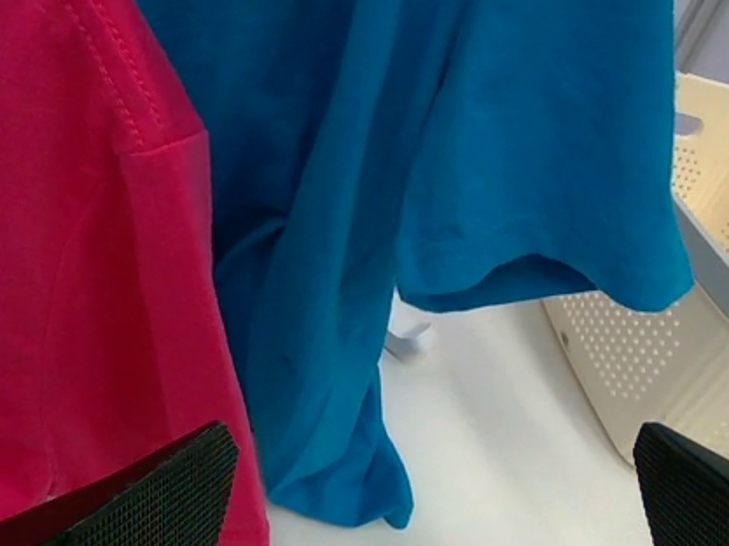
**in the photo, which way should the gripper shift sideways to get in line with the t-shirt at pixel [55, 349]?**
left

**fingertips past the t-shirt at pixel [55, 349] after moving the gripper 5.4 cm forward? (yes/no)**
no

